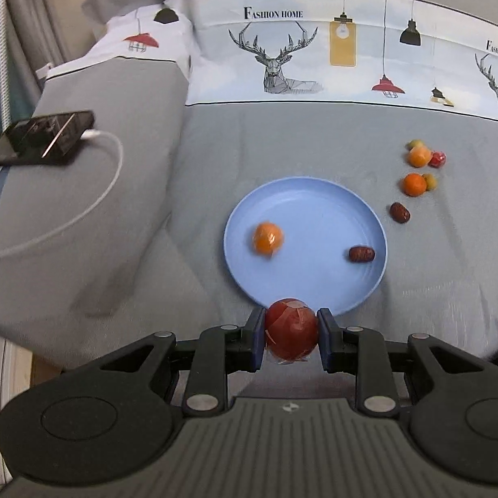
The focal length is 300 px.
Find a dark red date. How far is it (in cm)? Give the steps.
Pixel: (361, 253)
Opposite edges: (346, 254), (375, 254)
Size in the image = 375 - 346 = 29 px
True size ≈ 3.6 cm
Depth = focal length × true size / size in the image = 300 × 3.6 / 29 = 37.2 cm
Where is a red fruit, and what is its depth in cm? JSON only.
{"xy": [291, 330], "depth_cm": 13.0}
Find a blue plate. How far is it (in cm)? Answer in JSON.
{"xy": [322, 210], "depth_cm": 41.1}
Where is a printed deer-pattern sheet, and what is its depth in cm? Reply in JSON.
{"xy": [343, 60], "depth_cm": 59.0}
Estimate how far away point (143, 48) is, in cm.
39.4
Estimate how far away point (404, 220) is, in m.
0.41
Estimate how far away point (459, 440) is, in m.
0.04
